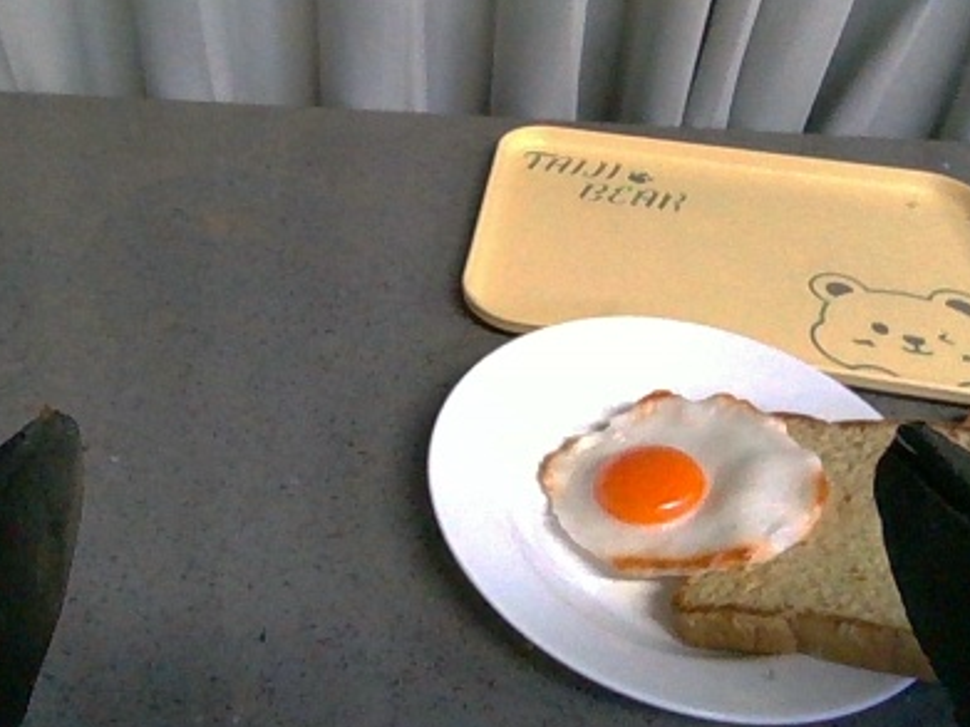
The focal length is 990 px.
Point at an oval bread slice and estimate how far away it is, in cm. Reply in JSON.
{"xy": [844, 564], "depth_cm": 33.8}
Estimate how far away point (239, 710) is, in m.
0.334
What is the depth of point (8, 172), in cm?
65.7
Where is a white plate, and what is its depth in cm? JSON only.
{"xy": [522, 512], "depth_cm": 40.0}
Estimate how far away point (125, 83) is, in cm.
75.0
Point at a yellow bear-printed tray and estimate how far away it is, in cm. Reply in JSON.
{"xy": [755, 251], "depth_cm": 58.0}
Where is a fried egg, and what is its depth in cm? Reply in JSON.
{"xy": [680, 485], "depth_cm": 38.7}
